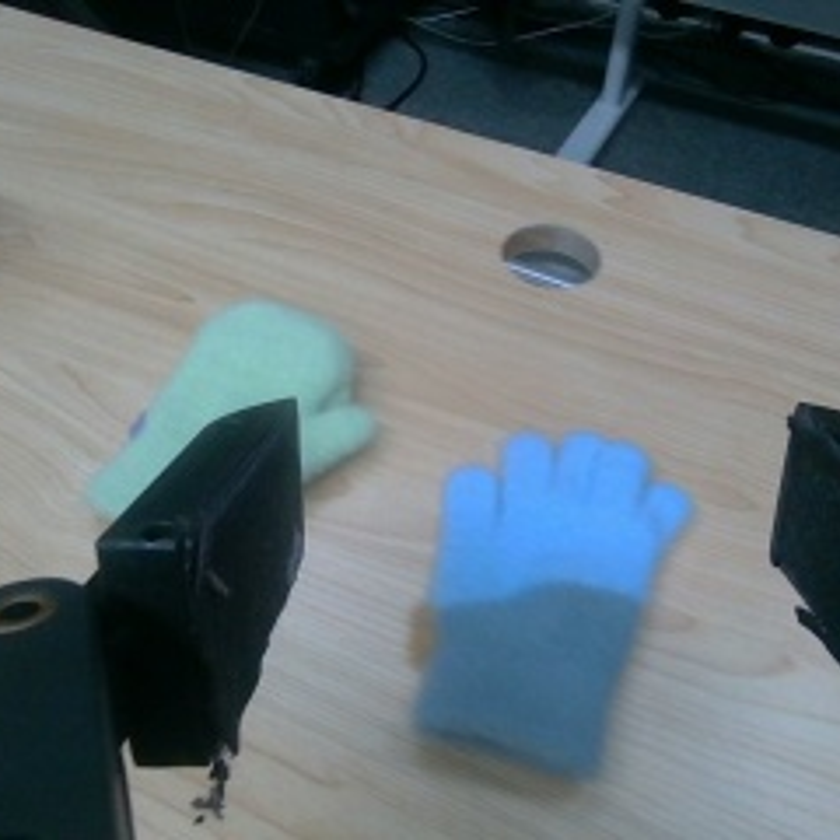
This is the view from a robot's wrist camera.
[request] Should a rope on the blue glove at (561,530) be pulled rightwards to centre it in the frame?
[reply] no
[request] From the camera's view, which of left or right makes the statement 'the blue glove lies to the ___ of the green mitten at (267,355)' true?
[reply] right
[request] Turn the image upside down: which of the green mitten or the blue glove would now appear higher?
[reply] the blue glove
[request] If this photo were flipped upside down, would the green mitten appear below the blue glove?
[reply] yes
